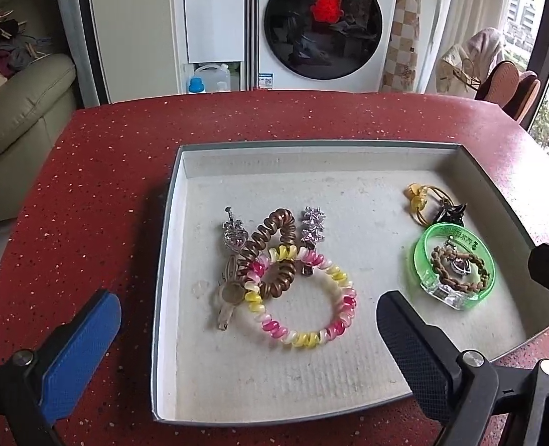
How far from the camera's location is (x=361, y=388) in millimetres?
160

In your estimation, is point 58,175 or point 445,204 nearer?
point 445,204

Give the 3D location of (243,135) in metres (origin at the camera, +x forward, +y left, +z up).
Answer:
(0.324, 0.033, 0.095)

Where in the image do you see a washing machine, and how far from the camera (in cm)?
(325, 26), 104.2 cm

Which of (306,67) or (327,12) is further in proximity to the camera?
(306,67)

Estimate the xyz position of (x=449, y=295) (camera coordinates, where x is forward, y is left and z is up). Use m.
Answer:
(0.194, -0.127, -0.054)

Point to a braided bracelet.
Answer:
(483,274)

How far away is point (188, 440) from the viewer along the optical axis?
5.35 inches

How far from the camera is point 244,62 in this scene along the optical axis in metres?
1.037

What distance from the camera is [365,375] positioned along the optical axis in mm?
166

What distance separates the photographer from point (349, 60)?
1.165m

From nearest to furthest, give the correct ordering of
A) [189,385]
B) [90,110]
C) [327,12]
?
[189,385] < [90,110] < [327,12]

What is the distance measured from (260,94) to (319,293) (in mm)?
301

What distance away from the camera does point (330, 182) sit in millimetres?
276

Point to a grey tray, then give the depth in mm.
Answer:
(320, 148), 268 mm

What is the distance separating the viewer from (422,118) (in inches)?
15.31

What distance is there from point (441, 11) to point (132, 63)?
4.763ft

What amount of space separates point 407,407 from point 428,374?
0.114 m

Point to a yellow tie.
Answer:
[421,198]

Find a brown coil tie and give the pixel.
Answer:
[287,229]

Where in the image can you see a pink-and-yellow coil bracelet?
[308, 302]

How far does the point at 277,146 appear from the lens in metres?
0.261

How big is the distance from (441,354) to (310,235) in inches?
6.03
